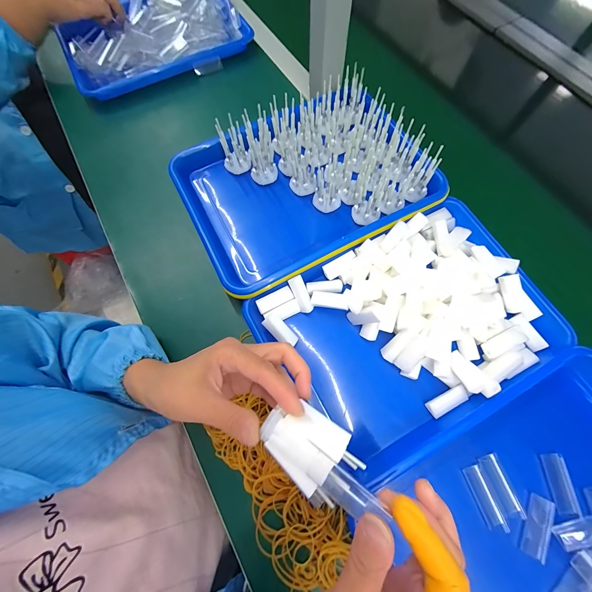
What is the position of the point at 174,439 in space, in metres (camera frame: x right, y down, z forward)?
(-0.129, 0.152, 0.293)

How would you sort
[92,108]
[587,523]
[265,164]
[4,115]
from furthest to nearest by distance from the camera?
[4,115]
[92,108]
[265,164]
[587,523]

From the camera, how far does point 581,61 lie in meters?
0.821

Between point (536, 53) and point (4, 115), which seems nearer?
point (4, 115)

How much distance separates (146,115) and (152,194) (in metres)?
0.173

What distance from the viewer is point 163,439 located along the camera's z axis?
274 millimetres

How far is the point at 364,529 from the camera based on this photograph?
15.2 centimetres

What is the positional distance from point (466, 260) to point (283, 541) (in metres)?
0.373

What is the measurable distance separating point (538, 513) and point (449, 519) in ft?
0.612

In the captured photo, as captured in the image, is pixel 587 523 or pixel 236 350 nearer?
pixel 236 350

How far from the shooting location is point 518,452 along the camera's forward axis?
0.952ft

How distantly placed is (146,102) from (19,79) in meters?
0.215

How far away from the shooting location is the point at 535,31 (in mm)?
799

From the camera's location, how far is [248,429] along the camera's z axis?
18.6cm

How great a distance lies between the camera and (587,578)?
0.248m

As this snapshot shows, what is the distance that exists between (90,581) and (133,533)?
1.23 inches

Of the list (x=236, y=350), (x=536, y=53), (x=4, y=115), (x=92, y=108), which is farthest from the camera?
(x=536, y=53)

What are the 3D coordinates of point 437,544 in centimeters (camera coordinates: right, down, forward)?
(7.4, 13.0, 14.1)

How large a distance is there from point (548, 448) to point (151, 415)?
42.4 centimetres

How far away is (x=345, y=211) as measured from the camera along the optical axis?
382mm

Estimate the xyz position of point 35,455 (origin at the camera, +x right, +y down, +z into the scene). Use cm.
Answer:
(-16.4, 10.1, 17.5)

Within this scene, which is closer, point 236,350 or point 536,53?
point 236,350

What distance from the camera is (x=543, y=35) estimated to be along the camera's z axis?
79.9 centimetres
